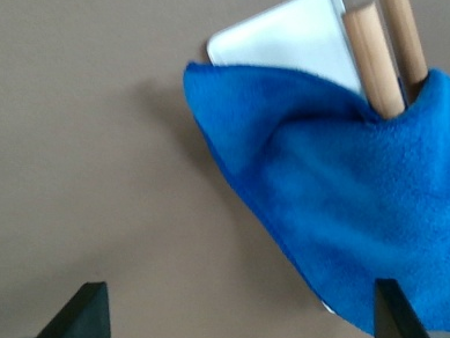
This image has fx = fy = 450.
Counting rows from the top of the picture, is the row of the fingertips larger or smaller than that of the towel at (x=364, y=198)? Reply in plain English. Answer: The row number is larger for the fingertips.
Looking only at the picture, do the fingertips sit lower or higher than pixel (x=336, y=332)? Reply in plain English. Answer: In the picture, the fingertips appear higher than pixel (x=336, y=332).
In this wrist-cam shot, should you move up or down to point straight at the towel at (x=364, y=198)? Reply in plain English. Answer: That's a move up.
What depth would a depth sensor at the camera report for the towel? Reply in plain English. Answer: Its depth is about 8.4 in.
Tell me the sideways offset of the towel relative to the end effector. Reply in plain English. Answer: Around 2.1 in right.
